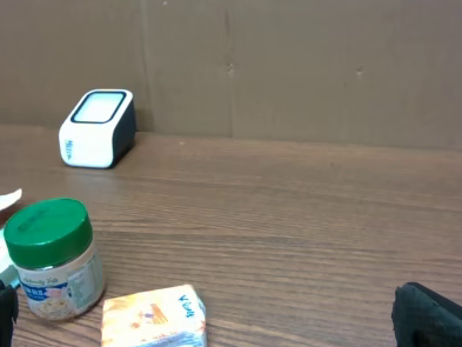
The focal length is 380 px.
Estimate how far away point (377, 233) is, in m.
0.400
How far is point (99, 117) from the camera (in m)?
0.579
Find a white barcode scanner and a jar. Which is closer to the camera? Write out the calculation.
White barcode scanner: pixel (99, 127), depth: about 55.8 cm
Jar: pixel (52, 246), depth: about 28.7 cm
Depths: 28.7 < 55.8
Closer to the camera: jar
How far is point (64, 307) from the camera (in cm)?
31.1
